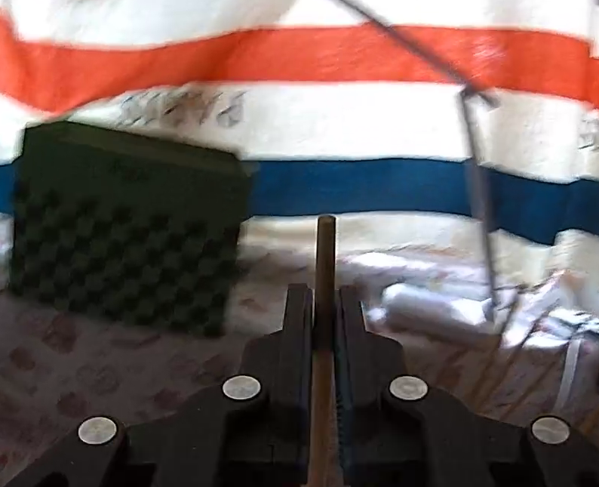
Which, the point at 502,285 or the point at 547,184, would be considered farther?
the point at 502,285

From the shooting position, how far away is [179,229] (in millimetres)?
318

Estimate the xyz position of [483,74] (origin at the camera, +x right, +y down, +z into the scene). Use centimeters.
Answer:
(18.9, -16.8, 42.3)

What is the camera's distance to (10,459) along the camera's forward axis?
31.1 centimetres

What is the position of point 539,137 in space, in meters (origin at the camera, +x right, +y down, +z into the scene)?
(0.228, -0.094, 0.390)

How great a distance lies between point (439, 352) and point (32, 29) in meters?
0.470

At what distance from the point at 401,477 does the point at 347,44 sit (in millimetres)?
449

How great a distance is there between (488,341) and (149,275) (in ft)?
1.059

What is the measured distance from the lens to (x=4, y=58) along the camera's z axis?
301mm

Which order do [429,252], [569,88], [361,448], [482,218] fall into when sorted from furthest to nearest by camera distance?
[429,252] → [482,218] → [569,88] → [361,448]

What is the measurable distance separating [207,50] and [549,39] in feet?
1.083

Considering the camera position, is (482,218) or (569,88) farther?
(482,218)

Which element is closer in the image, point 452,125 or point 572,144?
point 572,144

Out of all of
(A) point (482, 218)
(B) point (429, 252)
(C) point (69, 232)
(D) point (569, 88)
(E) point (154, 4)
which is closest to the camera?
(C) point (69, 232)

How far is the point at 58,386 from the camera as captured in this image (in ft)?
1.165

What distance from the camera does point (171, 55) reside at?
1.245 feet

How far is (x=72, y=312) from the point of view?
12.67 inches

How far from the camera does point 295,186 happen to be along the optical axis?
48.0 cm

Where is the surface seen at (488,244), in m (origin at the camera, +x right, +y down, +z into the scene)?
(0.188, 0.004, 0.437)

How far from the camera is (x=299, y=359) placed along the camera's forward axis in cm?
9.4

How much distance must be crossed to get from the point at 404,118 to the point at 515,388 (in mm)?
326

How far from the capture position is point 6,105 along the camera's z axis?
320 mm

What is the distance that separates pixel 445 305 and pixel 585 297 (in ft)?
0.968
